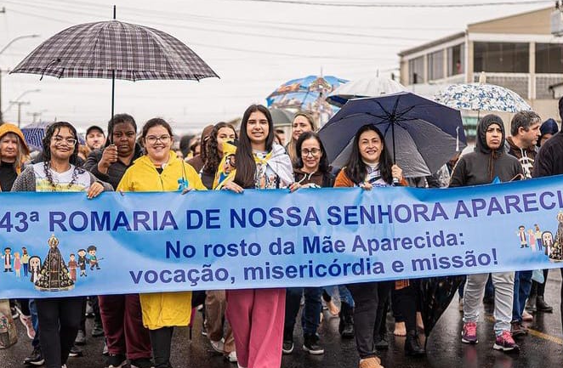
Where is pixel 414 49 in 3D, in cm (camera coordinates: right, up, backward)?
(883, 892, -6314)

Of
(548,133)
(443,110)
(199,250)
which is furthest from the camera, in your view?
(548,133)

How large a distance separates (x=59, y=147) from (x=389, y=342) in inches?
136

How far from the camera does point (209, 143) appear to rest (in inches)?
354

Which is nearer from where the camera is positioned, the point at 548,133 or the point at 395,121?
the point at 395,121

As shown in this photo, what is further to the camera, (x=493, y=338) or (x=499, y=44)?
(x=499, y=44)

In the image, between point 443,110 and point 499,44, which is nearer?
point 443,110

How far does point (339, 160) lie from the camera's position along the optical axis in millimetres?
8473

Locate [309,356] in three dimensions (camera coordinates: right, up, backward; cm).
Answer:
(23, -147, -806)

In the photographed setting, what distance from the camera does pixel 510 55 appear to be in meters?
57.8

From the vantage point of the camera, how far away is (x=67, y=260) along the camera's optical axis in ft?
22.4

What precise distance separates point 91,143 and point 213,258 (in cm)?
462

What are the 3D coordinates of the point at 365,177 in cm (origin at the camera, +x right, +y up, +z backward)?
(66, 5, -755)

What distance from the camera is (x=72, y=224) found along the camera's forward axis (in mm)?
6864

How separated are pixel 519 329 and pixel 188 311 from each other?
3.41m

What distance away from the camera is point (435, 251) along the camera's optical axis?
7399mm

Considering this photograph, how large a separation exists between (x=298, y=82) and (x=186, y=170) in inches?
351

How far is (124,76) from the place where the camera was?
29.9ft

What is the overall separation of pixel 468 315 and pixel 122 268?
10.4ft

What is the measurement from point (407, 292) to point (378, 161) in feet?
3.68

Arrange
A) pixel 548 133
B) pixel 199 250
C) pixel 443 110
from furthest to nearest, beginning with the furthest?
1. pixel 548 133
2. pixel 443 110
3. pixel 199 250

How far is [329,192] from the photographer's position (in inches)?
288

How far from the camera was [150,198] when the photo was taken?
7009 millimetres
